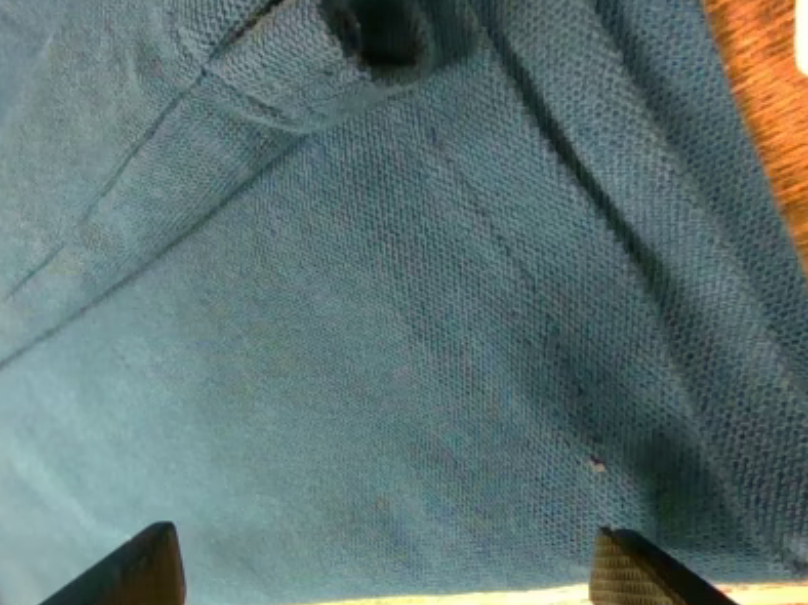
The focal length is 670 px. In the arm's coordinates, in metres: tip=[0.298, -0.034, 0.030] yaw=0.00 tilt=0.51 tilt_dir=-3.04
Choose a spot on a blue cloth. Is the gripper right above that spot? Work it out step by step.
Blue cloth: pixel (273, 253)
Spot straight below the gripper: (494, 427)
Offset right in the picture ≈ -0.051 m
Offset up in the picture ≈ 0.023 m
Picture right, in the arm's axes = (cos(yaw), sin(yaw)) = (cos(0.00), sin(0.00)) = (1.000, 0.000)
Picture up, in the arm's axes = (-sin(yaw), cos(yaw)) = (0.000, 1.000)
Move = offset right × picture right + offset up × picture up = -0.051 × (1.000, 0.000) + 0.023 × (0.000, 1.000) = (-0.051, 0.023) m
Target = tip + move = (0.298, -0.034) + (-0.051, 0.023) = (0.247, -0.011) m
Distance to move = √((-0.051)² + 0.023²) = 0.056 m
Lined up (within 0.02 m)? 0.056 ≥ 0.02, so no
